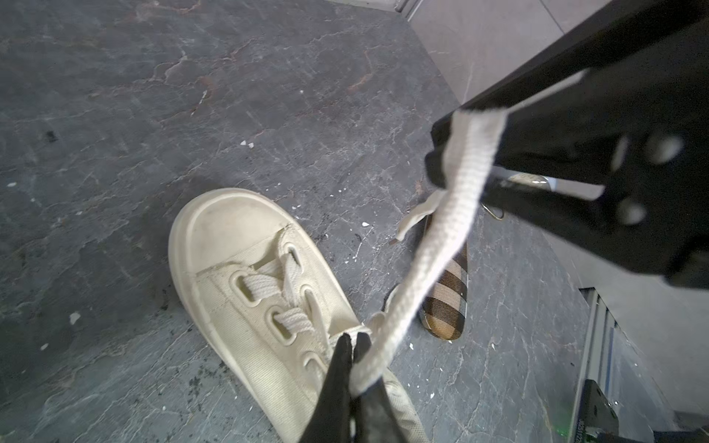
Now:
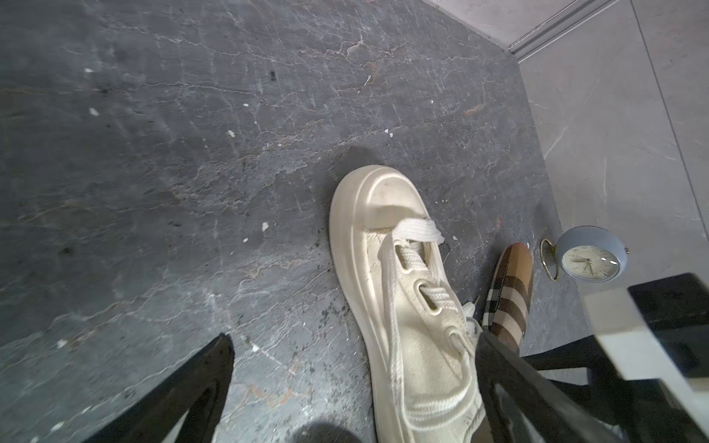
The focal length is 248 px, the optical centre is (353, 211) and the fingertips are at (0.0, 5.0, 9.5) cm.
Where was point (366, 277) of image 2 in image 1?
[208, 329]
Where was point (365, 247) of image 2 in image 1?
[197, 295]
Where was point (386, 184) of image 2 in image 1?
[209, 212]
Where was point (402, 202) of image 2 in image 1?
[237, 224]
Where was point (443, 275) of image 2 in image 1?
[320, 283]
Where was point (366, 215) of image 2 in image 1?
[188, 258]
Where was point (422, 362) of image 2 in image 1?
[288, 405]
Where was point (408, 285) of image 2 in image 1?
[259, 320]
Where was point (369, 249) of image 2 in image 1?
[203, 296]
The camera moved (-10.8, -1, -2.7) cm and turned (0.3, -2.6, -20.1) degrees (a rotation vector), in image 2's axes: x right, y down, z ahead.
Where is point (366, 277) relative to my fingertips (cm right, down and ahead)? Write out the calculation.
Same point in image 1: (208, 329)
Lens distortion: small
Corrected for the turn = (208, 329) rotated by (-0.3, 2.6, 20.1) degrees = (192, 274)
Shift in x = 192 - 366 = -174 px
Pixels from centre = 192 - 353 = -161 px
Depth = (focal length · move right - pixels from centre · move ahead) / shift = (248 · (-10.8) - (-161) · (-2.7)) / (-174) = (-2678.4 - 434.7) / (-174) = -3113.1 / (-174) = 17.9 cm
Right of the camera ≈ 0.9 cm
Down from the camera ≈ 4.5 cm
Offset = (right, down, depth) - fingertips = (0.9, 4.5, 17.9) - (0.0, 5.0, 9.5) = (0.9, -0.5, 8.4) cm
Between the fingers? no
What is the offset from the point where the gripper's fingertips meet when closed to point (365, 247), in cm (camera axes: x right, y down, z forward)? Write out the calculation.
Same point in image 1: (197, 295)
Lens distortion: small
Corrected for the turn = (197, 295) rotated by (-0.3, 2.6, 20.1) degrees = (193, 239)
Shift in x = 193 - 365 = -172 px
Pixels from centre = 193 - 353 = -160 px
Depth = (focal length · move right - pixels from centre · move ahead) / shift = (248 · (-10.8) - (-160) · (-2.7)) / (-172) = (-2678.4 - 432) / (-172) = -3110.4 / (-172) = 18.1 cm
Right of the camera ≈ 0.9 cm
Down from the camera ≈ 2.4 cm
Offset = (right, down, depth) - fingertips = (0.9, 2.4, 18.1) - (0.0, 5.0, 9.5) = (0.9, -2.6, 8.6) cm
Between the fingers? no
